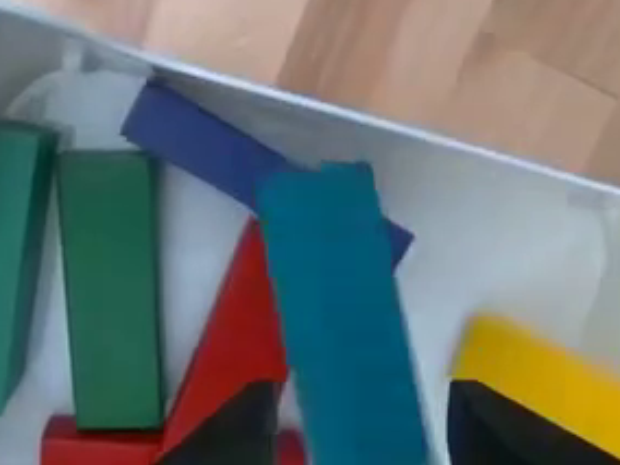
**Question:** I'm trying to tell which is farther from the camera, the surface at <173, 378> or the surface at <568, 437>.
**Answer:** The surface at <173, 378>.

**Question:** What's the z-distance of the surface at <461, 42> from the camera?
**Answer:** About 20 centimeters.

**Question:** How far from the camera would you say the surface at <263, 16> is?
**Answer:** About 19 centimeters.

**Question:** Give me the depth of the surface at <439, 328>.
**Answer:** About 22 centimeters.

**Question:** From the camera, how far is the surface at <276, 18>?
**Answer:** About 19 centimeters.

